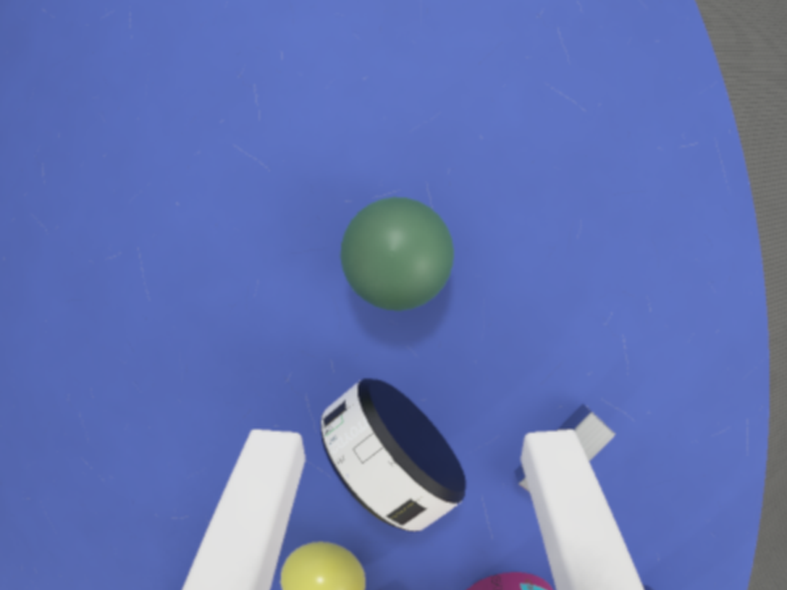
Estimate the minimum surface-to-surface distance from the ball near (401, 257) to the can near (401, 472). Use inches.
1.5 in.
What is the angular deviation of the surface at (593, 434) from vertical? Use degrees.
90 deg.
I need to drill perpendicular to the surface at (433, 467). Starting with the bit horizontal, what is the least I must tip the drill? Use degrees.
0 deg.
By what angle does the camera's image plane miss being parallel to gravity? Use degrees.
83 deg.
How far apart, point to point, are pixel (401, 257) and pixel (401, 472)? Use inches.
3.9 in.
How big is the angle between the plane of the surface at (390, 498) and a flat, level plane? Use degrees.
6 deg.
